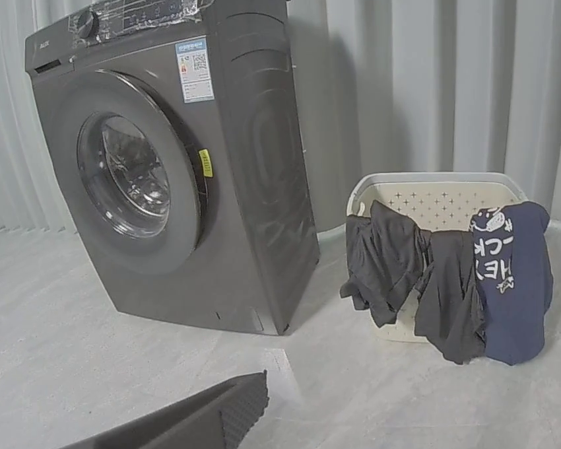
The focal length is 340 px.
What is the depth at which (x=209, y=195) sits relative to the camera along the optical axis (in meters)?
0.740

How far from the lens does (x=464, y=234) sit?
1.875ft

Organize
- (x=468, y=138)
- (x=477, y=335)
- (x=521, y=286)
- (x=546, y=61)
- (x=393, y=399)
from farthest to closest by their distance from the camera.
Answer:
(x=468, y=138) → (x=546, y=61) → (x=393, y=399) → (x=477, y=335) → (x=521, y=286)

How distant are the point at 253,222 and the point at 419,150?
0.627 metres

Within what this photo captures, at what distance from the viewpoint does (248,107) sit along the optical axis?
724 mm

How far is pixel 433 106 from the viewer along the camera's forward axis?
0.933 m

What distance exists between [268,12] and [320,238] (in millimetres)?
793

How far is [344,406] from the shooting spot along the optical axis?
2.225ft

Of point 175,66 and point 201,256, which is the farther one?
point 201,256

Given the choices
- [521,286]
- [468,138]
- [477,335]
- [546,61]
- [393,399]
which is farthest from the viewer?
[468,138]

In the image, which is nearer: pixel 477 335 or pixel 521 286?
pixel 521 286

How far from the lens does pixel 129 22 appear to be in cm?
62.0

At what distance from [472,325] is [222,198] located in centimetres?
56.3

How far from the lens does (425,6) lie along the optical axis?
81.7 centimetres

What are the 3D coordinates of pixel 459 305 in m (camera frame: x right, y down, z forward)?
(0.334, 0.164, 0.593)

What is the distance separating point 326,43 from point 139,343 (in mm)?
1065

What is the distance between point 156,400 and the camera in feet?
2.681

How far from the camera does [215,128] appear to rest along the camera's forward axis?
2.165ft

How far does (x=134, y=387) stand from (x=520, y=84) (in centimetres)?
140.6

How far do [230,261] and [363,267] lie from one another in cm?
32.9

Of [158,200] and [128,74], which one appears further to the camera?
[158,200]

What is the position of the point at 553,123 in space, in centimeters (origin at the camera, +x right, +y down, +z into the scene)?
(83.9, -32.8, 82.3)

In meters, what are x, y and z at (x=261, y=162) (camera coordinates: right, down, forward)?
(-0.045, -0.138, 0.790)
